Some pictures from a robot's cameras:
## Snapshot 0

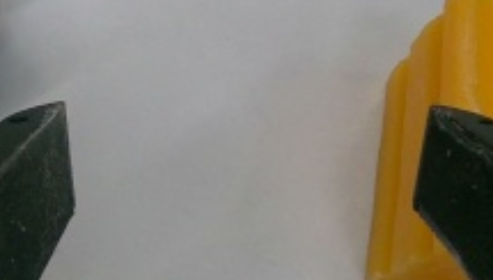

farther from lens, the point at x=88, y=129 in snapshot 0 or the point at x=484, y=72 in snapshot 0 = The point at x=88, y=129 in snapshot 0.
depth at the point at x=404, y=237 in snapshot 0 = 7 inches.
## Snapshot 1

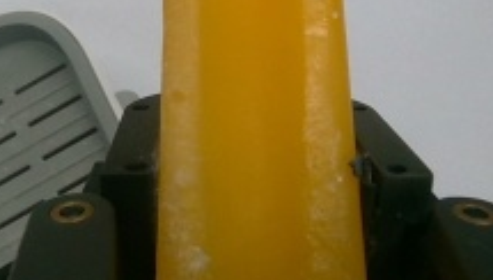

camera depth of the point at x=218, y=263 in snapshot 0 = 8 inches.
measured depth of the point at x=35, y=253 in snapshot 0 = 3 inches.
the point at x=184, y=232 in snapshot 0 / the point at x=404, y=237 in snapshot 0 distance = 3 inches.
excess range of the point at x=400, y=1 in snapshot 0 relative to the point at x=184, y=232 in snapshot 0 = 3 inches.
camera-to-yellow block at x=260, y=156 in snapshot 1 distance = 3 inches.
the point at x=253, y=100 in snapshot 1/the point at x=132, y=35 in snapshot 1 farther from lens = The point at x=132, y=35 in snapshot 1.
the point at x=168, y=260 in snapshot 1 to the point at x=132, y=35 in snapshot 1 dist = 8 inches.
